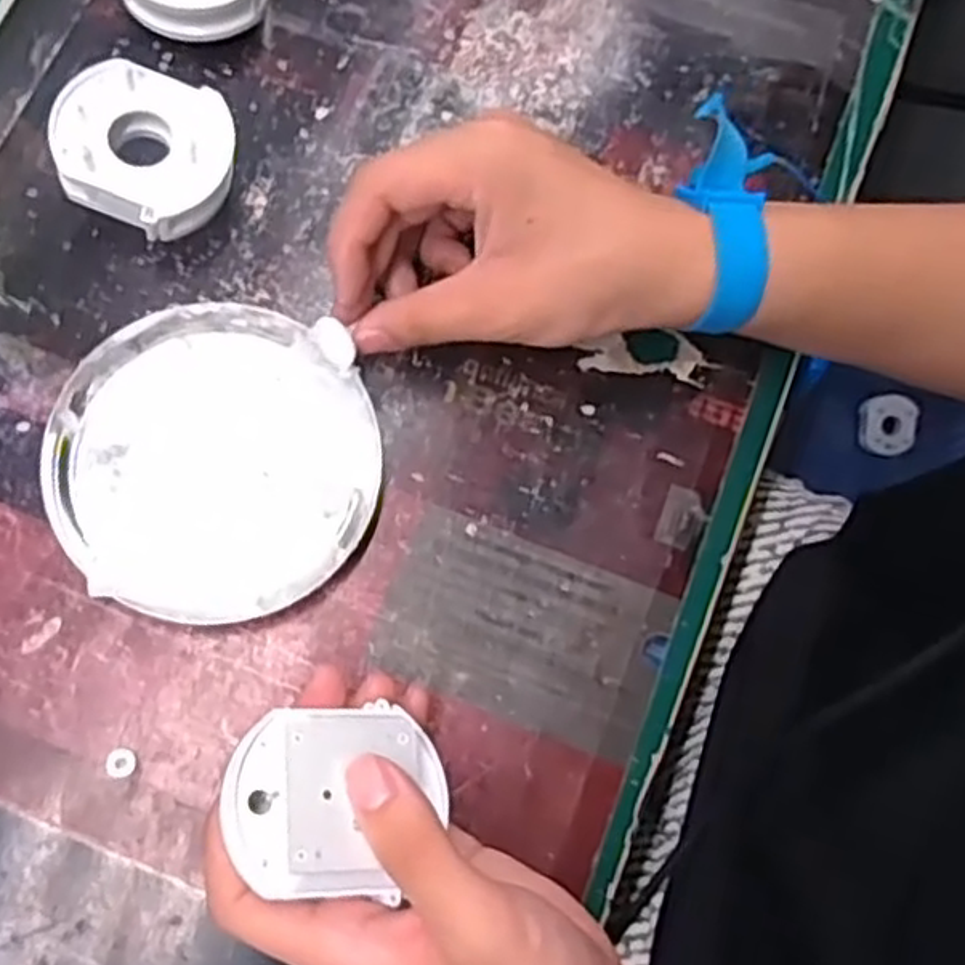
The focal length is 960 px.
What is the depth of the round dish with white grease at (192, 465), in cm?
37.7
